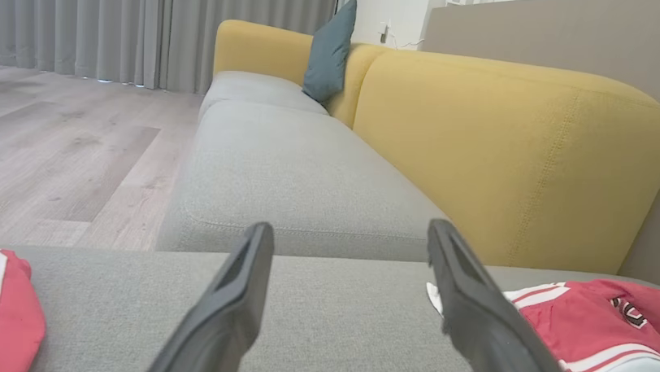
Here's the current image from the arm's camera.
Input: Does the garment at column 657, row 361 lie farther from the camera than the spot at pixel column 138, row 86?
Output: no
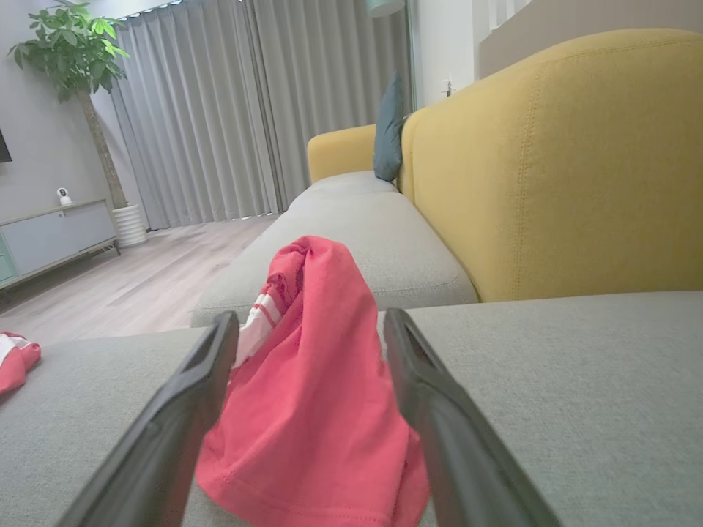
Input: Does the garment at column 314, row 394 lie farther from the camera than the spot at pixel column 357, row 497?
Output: yes
